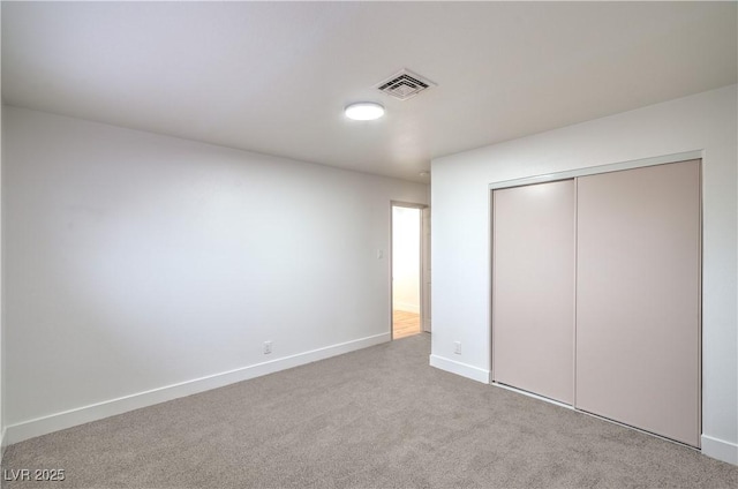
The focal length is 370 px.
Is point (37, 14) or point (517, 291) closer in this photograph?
point (37, 14)

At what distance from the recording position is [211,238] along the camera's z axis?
366cm

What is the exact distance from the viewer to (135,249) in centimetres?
318

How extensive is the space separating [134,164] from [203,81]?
1.42 metres

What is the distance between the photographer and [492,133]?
3299 millimetres

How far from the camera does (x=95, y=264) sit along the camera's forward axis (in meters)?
2.97

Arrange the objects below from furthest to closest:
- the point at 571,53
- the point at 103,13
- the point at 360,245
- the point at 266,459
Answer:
1. the point at 360,245
2. the point at 266,459
3. the point at 571,53
4. the point at 103,13

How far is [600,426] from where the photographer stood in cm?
285

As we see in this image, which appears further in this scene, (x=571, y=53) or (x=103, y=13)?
(x=571, y=53)

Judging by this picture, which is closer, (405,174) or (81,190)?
(81,190)

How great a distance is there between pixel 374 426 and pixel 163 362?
2004 mm

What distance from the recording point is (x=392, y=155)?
13.3 ft

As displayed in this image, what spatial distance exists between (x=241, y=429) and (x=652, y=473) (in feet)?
9.12

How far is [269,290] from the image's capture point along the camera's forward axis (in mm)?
4105

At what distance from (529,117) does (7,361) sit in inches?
169

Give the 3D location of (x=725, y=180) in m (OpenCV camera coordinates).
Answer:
(2.30, -0.41, 2.37)

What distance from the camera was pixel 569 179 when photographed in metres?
3.20

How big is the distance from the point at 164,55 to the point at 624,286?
137 inches

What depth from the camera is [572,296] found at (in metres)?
3.18

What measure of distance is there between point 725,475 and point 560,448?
0.89m

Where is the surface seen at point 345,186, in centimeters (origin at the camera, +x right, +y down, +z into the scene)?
(-31, -77, 486)

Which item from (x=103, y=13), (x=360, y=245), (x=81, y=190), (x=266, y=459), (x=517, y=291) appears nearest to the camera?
(x=103, y=13)

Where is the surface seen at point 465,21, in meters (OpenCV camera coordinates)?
(0.44, -1.01, 1.66)
